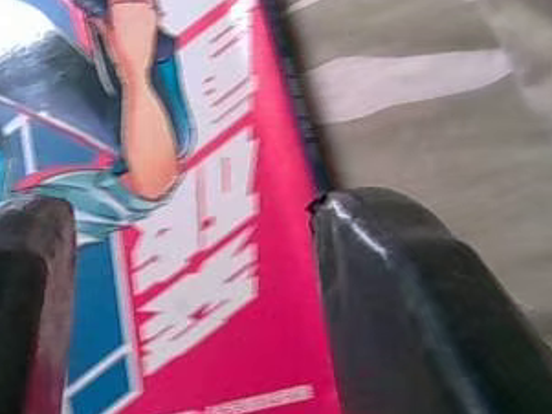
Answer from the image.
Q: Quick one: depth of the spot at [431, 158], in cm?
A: 17.2 cm
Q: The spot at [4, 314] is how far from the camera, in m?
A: 0.064 m
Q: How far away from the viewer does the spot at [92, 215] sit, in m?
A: 0.180 m
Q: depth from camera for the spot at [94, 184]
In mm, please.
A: 182 mm
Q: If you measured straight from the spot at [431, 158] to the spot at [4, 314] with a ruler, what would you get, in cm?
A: 12.5 cm
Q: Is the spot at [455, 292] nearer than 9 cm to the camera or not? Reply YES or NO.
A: YES
